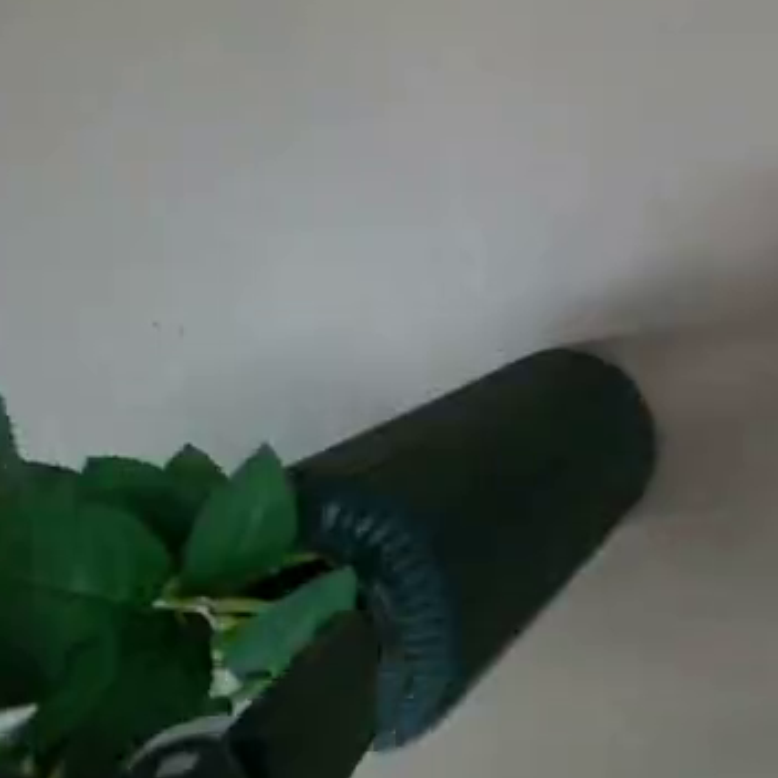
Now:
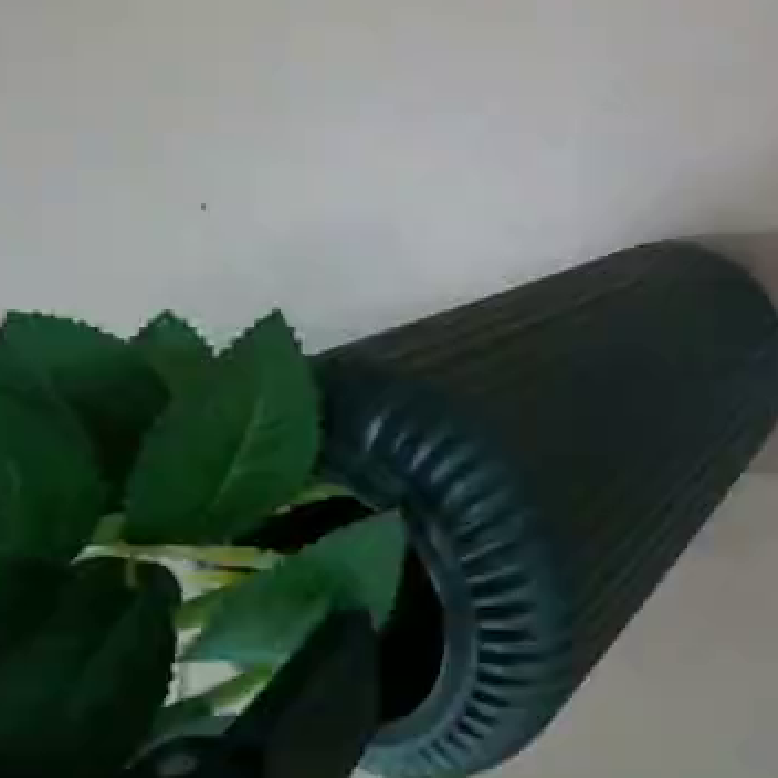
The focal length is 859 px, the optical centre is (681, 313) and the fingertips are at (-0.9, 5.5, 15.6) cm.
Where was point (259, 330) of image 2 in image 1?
[256, 459]
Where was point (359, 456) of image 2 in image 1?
[322, 533]
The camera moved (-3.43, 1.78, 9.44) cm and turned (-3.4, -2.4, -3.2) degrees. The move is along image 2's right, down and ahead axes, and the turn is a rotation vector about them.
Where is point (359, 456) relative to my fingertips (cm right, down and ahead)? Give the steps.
In image 1: (322, 533)
Lens distortion: small
Corrected for the turn = (322, 533) rotated by (3.4, 2.4, 3.2) degrees = (358, 458)
Parallax in y = 458 - 456 = 2 px, too small to triangulate
Depth ≈ 15.1 cm
Right of the camera = (x - centre x) * depth / focal length = (359 - 681) * 15.1 / 859 = -5.7 cm
Down from the camera = (y - centre y) * depth / focal length = (456 - 313) * 15.1 / 859 = 2.5 cm
Offset = (right, down, depth) - fingertips = (-5.7, 2.5, 15.1) - (-0.9, 5.5, 15.6) = (-4.8, -3.0, -0.5) cm
Between the fingers? no
